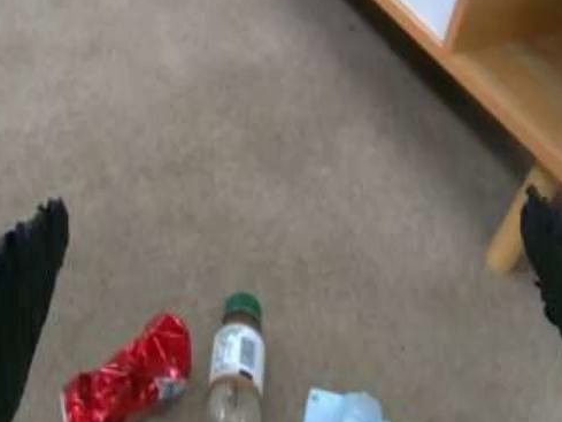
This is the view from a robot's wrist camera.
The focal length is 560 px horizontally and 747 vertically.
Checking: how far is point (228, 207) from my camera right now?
71.8 cm.
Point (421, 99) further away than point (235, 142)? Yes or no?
Yes.
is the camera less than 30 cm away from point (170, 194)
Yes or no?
No.
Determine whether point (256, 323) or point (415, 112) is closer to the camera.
Point (256, 323).
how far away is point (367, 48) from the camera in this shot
105.4 cm.
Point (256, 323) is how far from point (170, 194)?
21.4 cm.
